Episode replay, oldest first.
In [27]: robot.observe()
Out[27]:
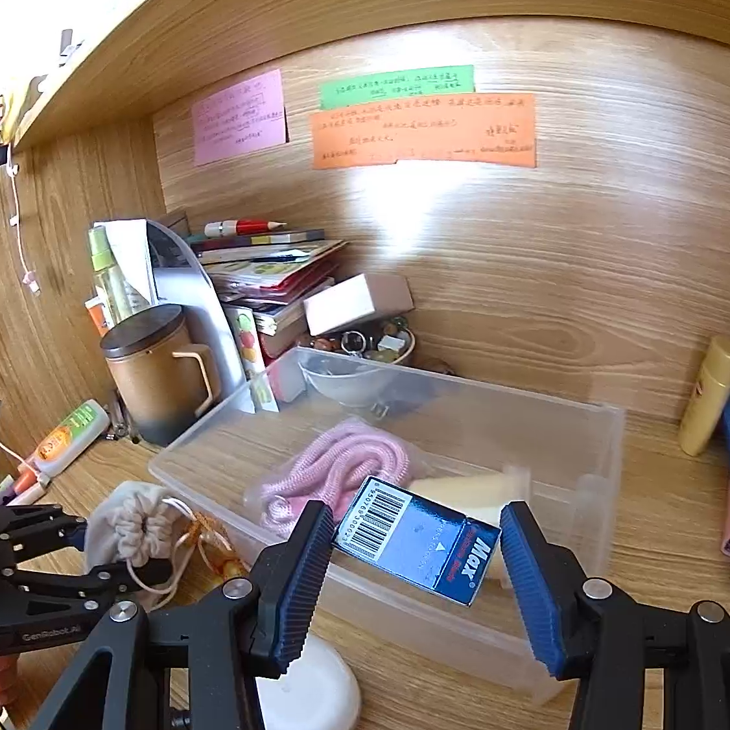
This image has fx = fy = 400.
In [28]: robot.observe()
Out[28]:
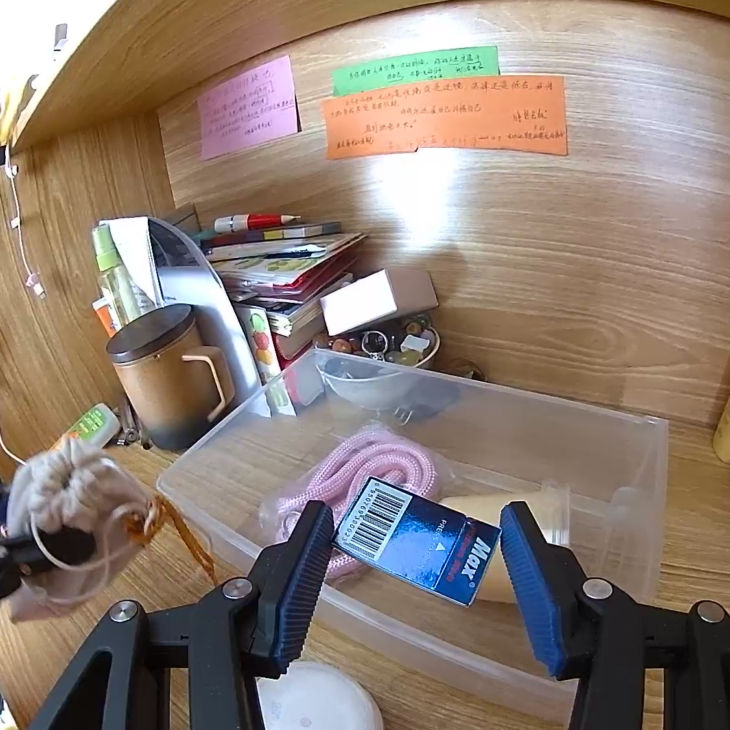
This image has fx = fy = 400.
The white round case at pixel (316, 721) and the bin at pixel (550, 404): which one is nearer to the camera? The white round case is in front.
